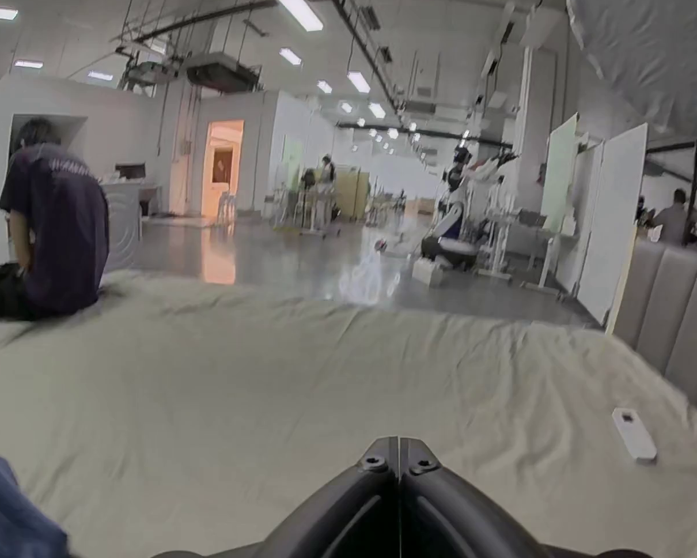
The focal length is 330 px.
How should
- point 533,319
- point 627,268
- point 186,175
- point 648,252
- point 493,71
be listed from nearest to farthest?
1. point 648,252
2. point 627,268
3. point 533,319
4. point 493,71
5. point 186,175

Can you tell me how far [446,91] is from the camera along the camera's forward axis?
21.324ft

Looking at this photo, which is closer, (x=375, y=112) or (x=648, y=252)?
(x=648, y=252)

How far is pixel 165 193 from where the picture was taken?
658.3 centimetres

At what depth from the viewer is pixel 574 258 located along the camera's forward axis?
312.8 centimetres

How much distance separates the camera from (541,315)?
254.6cm

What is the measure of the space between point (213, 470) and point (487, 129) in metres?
7.465

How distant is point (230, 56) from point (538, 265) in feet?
23.578

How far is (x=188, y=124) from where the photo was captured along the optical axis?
6618 millimetres

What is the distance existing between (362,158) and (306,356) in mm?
6827

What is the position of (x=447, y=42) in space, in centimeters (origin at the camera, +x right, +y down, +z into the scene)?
(184.7, -504.2, 557.0)

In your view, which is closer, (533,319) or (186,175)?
(533,319)

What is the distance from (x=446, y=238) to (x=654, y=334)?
3.421 m

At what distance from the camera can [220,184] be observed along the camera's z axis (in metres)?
7.051

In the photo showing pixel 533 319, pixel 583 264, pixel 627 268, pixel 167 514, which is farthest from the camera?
pixel 583 264

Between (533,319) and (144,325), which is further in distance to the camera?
(533,319)

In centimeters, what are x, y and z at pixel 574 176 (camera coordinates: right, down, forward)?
(279.9, -137.7, 334.8)

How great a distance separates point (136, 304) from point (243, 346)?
457mm

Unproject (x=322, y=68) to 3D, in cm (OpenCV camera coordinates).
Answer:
(-76.9, -483.1, 660.9)

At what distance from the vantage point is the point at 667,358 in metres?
0.546

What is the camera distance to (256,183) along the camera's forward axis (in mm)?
6900

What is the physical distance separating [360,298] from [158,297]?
1.908m

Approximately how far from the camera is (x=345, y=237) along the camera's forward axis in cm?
560.7
